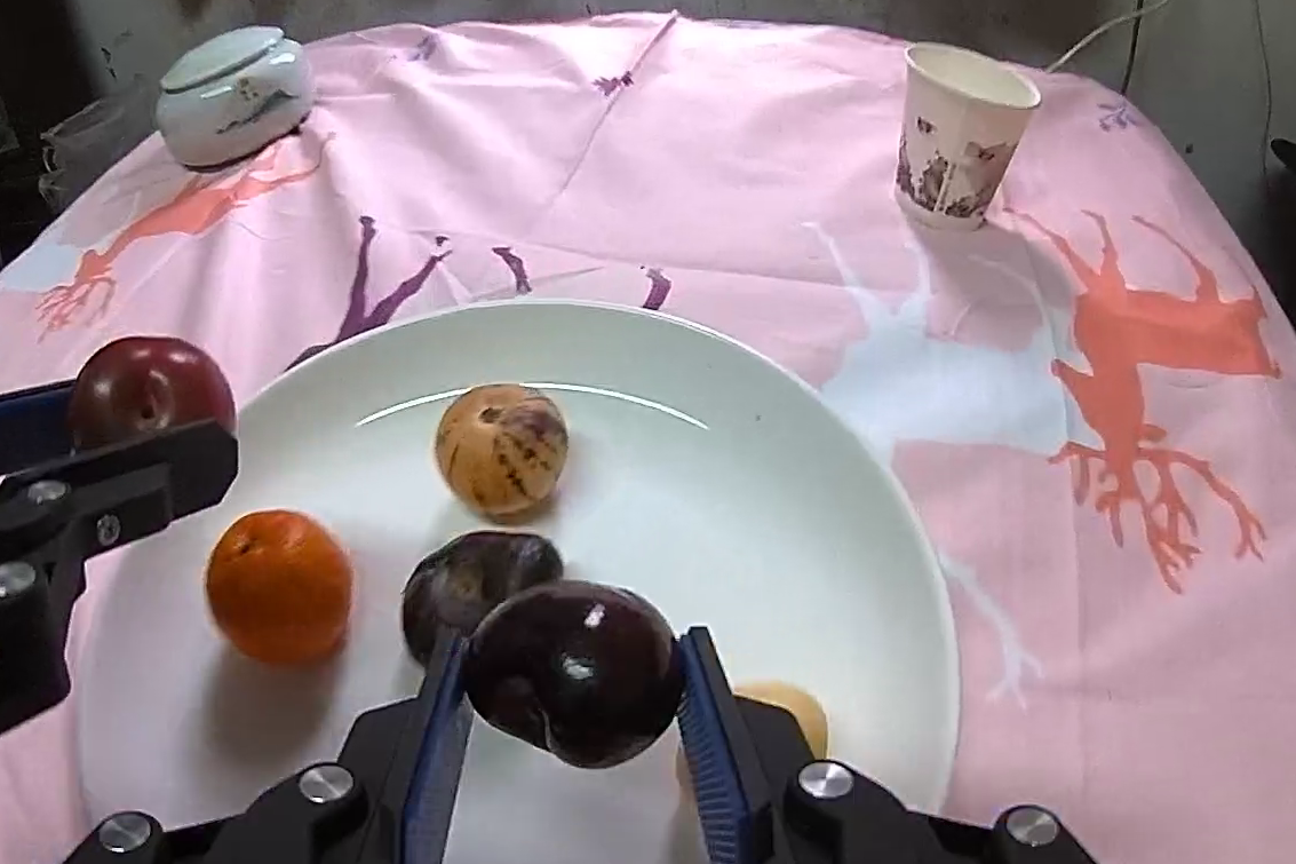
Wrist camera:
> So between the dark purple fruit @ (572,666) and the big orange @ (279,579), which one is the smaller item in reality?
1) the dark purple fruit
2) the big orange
1
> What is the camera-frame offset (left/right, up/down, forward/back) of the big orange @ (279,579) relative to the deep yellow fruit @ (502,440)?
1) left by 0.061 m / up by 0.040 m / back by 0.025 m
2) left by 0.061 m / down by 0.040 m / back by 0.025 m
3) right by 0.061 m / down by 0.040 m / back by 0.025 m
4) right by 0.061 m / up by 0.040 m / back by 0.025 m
2
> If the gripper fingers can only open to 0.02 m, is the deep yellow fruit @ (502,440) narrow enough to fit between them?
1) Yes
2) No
2
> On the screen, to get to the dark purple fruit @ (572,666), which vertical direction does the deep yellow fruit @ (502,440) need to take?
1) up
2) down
2
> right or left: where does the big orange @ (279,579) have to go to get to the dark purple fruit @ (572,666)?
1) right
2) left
1
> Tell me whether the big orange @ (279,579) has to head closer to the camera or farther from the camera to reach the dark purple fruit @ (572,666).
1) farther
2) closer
2
